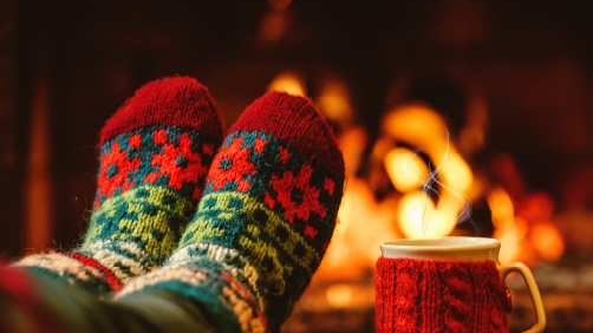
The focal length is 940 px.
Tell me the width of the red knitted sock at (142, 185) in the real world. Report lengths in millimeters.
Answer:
Roughly 89 mm
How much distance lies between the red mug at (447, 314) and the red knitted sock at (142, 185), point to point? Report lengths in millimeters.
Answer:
Roughly 314 mm
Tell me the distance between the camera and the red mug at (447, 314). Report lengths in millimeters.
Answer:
Roughly 570 mm
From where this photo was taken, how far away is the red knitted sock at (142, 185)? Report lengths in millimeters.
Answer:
Roughly 768 mm
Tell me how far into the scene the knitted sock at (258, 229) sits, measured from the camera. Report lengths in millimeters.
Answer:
Roughly 661 mm
